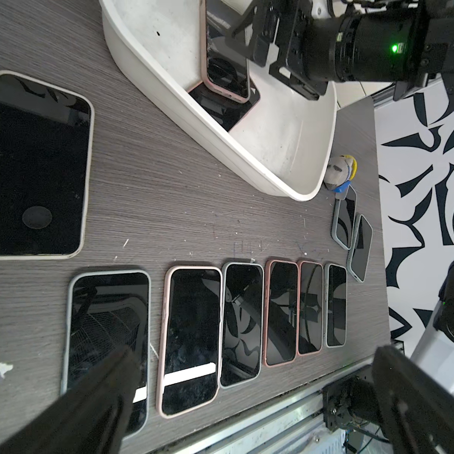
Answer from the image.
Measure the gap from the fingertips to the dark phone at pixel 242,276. ~27.2 cm
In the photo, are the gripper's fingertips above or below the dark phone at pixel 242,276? below
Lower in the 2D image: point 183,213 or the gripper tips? the gripper tips
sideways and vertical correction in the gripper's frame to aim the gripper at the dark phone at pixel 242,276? 1.0 cm left, then 14.6 cm down
